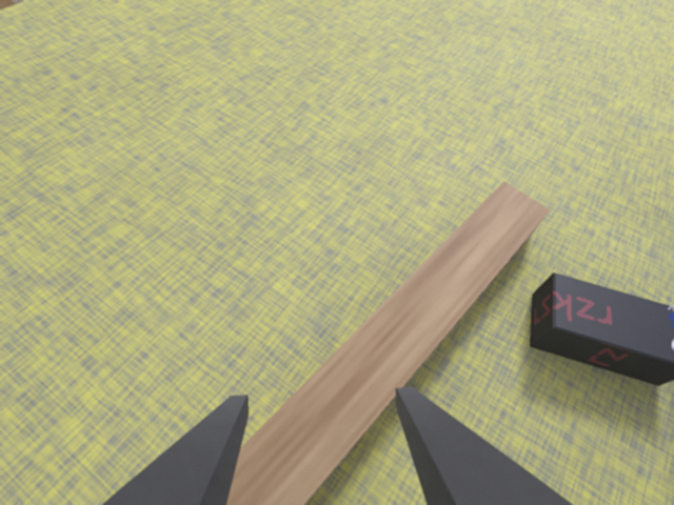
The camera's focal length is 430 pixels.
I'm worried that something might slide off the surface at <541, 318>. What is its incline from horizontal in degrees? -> 90
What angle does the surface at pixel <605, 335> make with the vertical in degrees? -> 89
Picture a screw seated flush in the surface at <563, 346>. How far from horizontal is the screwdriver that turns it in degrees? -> 0
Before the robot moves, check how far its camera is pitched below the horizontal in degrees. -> 56
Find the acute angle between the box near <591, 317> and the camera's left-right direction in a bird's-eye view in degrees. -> 16
